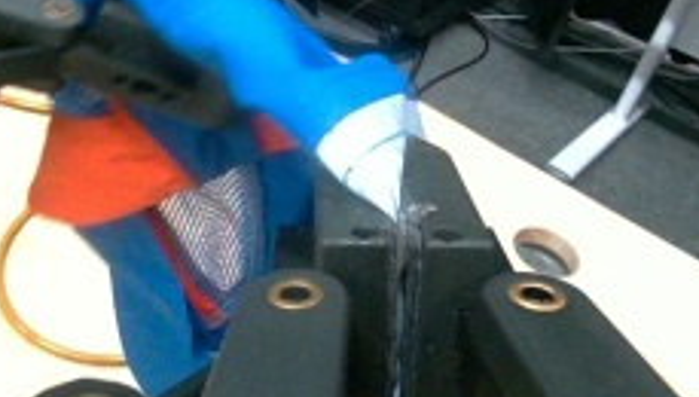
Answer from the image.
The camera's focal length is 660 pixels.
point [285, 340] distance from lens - 0.065 meters
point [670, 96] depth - 1.906 meters
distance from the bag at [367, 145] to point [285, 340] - 0.044 meters
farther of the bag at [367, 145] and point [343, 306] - the bag at [367, 145]
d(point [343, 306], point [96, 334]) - 0.348 meters
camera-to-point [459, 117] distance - 1.694 meters
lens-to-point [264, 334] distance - 0.066 meters
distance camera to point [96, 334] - 0.379 meters
